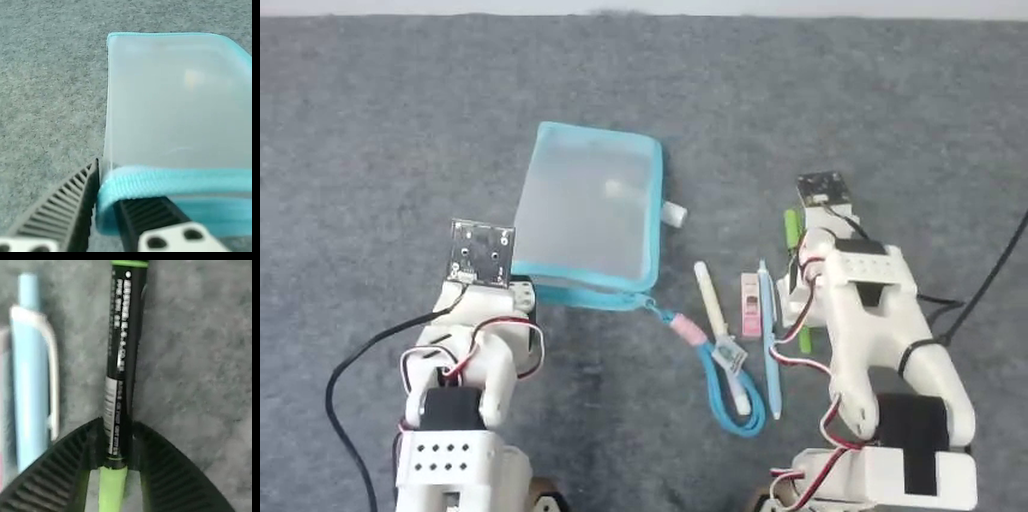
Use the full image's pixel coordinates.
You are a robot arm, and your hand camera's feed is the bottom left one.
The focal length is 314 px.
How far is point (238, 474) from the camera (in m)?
0.126
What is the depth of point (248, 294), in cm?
10.3
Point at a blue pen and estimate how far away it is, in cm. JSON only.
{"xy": [32, 374], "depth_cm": 10.2}
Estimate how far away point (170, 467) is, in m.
0.100
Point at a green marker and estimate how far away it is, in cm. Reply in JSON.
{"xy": [128, 339], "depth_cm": 9.8}
